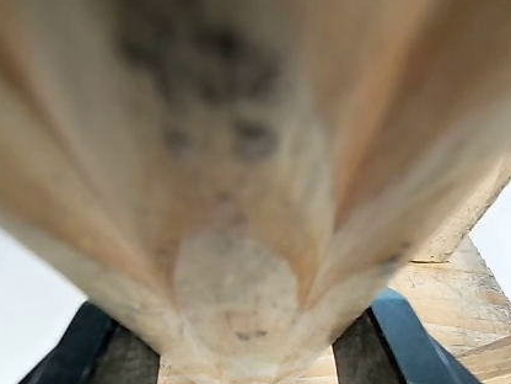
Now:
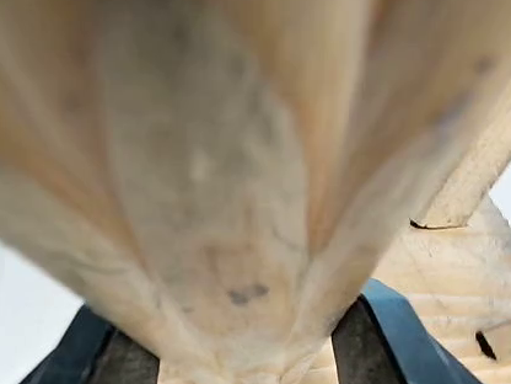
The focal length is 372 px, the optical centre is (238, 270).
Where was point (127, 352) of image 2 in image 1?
on the gripper
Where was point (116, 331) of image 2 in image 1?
on the gripper
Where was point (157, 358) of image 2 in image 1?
on the gripper
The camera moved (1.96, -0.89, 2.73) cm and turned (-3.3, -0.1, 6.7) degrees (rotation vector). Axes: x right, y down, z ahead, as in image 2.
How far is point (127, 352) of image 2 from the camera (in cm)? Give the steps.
Match in image 1: it moves with the camera, so can't triangulate
Depth ≈ 6.8 cm
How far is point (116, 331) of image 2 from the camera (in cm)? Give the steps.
Match in image 1: it moves with the camera, so can't triangulate
Depth ≈ 6.6 cm
